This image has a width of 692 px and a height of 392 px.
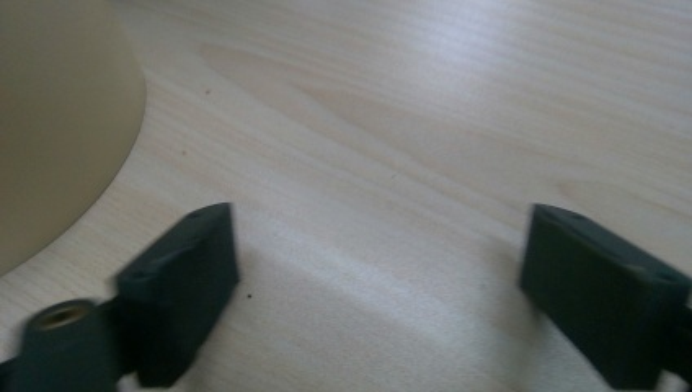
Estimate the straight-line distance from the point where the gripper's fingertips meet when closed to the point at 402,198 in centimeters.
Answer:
1.2

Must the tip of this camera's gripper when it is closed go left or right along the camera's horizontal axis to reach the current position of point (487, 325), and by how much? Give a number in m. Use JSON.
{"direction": "right", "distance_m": 0.030}

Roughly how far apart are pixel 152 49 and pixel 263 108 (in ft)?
0.198

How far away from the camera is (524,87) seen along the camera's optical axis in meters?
0.138

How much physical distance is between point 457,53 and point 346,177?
76 mm

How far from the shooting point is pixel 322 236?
4.34 inches

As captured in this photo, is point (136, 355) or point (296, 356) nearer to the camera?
point (136, 355)

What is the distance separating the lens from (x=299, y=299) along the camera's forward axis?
0.102m

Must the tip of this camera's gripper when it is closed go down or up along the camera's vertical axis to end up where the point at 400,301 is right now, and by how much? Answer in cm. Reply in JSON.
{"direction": "down", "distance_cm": 2.3}

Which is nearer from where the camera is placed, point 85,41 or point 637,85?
point 85,41

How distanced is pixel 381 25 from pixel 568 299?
131mm

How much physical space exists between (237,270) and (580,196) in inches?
4.37

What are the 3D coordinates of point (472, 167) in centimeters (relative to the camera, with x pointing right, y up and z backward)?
(4.3, 1.0, -12.1)

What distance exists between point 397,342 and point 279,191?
0.192ft

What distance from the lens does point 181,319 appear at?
0.064 meters

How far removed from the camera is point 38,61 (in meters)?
0.089

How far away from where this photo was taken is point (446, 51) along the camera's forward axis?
0.485 ft

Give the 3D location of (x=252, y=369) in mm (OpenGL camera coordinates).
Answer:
(-25, -46, -93)

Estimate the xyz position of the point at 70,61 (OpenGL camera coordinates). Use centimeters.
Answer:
(-7.7, 3.8, -9.8)

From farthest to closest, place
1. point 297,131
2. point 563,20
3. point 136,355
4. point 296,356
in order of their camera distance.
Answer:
1. point 563,20
2. point 297,131
3. point 296,356
4. point 136,355

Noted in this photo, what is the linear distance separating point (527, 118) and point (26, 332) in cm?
14.7

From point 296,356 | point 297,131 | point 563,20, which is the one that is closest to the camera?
point 296,356

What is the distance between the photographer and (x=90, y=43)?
10.6 cm

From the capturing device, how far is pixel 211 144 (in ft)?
0.416

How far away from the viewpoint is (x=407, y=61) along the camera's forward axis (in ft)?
0.476

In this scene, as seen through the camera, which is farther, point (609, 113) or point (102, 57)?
point (609, 113)

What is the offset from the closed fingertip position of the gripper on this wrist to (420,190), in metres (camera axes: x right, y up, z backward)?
(0.016, 0.008, -0.005)
